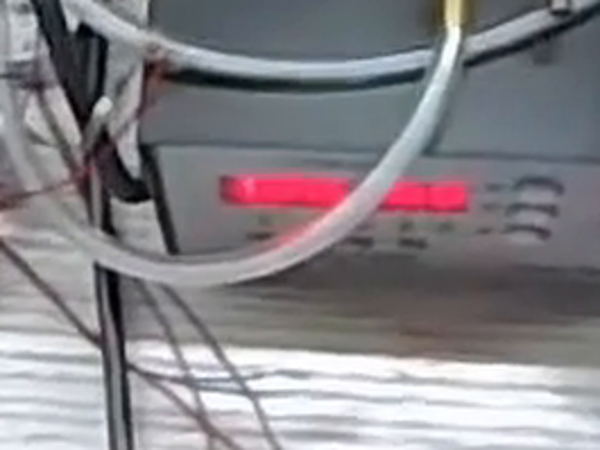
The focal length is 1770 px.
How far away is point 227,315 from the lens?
360 millimetres

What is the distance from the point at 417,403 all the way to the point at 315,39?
3.41 inches

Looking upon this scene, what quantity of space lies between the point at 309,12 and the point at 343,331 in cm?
7.8

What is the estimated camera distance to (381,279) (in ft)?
1.19

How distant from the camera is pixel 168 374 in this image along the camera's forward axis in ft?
1.17

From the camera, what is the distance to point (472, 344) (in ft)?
1.18

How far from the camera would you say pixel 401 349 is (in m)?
0.36

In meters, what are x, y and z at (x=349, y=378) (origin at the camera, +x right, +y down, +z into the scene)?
(0.010, 0.031, 0.355)

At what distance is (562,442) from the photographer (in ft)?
1.15

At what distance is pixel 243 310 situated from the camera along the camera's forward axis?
0.36m

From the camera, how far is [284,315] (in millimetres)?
360

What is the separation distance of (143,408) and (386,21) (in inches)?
3.88

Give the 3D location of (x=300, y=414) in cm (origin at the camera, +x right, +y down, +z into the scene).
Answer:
(0.0, 3.8, 35.4)

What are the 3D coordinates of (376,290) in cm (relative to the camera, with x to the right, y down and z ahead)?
(1.6, 1.3, 36.2)

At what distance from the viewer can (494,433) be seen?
352mm
